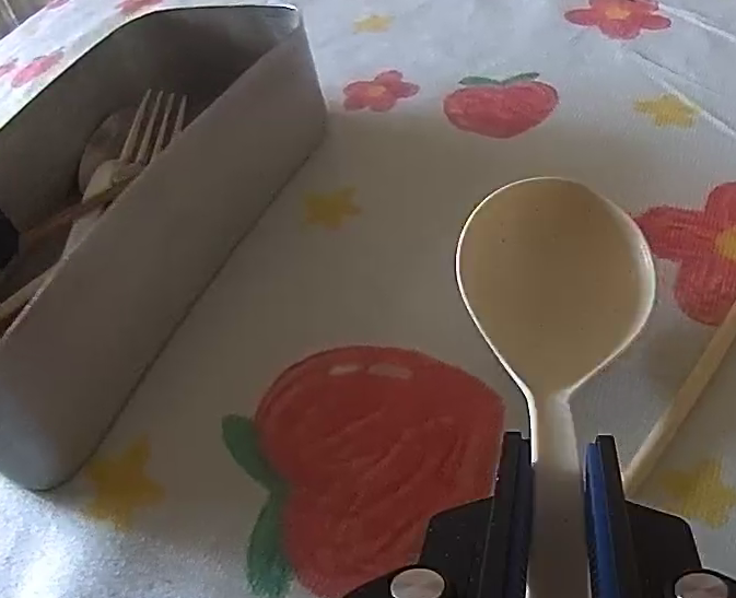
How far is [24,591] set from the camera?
178 mm

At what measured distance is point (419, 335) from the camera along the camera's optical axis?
0.676ft

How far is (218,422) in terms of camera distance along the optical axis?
20.3cm

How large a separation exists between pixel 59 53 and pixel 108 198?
280 millimetres

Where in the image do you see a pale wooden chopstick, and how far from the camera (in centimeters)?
(721, 337), 17.6 centimeters

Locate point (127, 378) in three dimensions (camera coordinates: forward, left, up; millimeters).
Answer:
(214, 82, -26)

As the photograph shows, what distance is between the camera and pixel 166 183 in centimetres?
21.2

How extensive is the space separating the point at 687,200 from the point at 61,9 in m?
0.597

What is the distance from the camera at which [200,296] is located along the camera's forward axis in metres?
0.242

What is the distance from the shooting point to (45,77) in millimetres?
444

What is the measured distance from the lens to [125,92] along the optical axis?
32.2 centimetres

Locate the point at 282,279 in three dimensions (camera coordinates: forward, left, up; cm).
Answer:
(23.7, 3.0, 0.7)

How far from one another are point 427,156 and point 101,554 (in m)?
0.188

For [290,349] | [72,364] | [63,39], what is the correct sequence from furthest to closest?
[63,39] > [290,349] > [72,364]

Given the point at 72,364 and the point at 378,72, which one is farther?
the point at 378,72

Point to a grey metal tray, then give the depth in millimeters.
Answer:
[212, 222], 239 millimeters

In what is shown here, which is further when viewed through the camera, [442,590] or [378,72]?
[378,72]

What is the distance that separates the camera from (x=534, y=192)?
0.175 m

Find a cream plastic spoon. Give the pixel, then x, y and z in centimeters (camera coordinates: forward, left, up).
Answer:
(557, 266), at (16.4, -4.7, 0.8)
